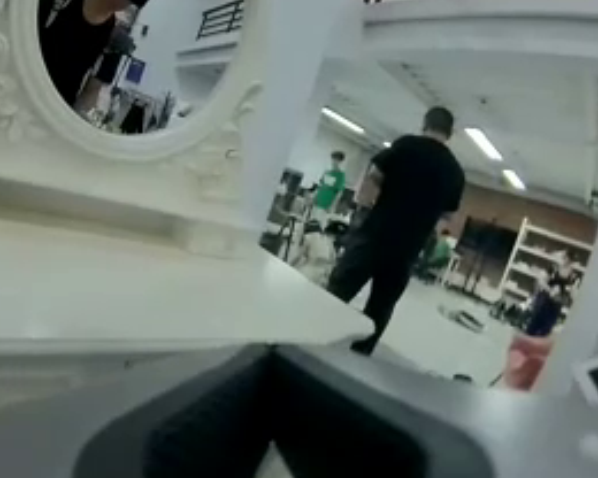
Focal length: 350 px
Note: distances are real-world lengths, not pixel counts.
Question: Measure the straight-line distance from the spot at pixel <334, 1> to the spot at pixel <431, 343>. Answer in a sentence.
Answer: They're about 3.242 m apart.

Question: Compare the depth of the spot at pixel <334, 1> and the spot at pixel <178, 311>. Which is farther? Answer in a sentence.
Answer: The spot at pixel <334, 1> is more distant.

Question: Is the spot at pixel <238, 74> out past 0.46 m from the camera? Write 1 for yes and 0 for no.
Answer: 1

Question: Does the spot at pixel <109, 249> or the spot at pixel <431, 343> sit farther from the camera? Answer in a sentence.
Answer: I think the spot at pixel <431, 343>.

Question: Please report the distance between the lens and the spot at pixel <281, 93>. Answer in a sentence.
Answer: The camera is 0.832 m from the spot at pixel <281, 93>.

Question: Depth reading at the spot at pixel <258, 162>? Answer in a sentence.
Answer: It's roughly 0.860 m from the lens.

